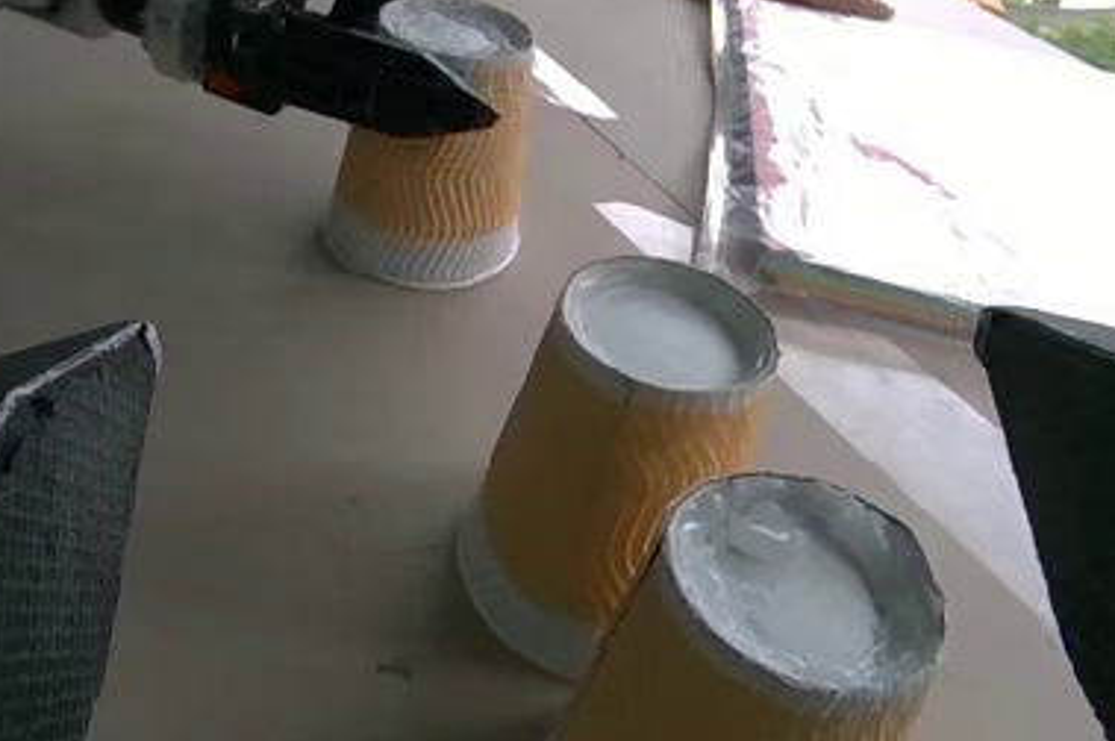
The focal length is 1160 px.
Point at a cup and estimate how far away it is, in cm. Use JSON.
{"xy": [639, 404], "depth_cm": 25.3}
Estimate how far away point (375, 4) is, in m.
0.397
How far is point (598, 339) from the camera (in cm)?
26.0
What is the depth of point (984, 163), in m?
0.520
